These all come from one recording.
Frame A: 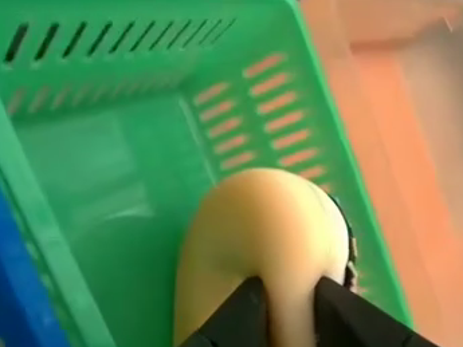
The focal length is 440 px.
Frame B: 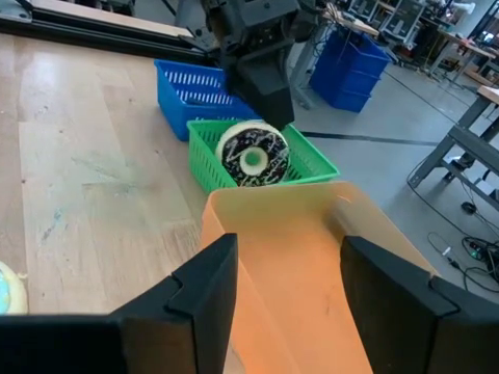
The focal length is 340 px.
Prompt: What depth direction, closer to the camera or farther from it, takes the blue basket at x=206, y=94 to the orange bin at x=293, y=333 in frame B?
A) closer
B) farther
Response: A)

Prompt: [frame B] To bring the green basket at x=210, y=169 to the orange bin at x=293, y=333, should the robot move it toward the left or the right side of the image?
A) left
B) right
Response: B)

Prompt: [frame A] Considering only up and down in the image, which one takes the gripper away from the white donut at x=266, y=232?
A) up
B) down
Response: B)

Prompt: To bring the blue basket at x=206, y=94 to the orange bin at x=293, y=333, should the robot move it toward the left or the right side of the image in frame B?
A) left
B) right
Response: B)

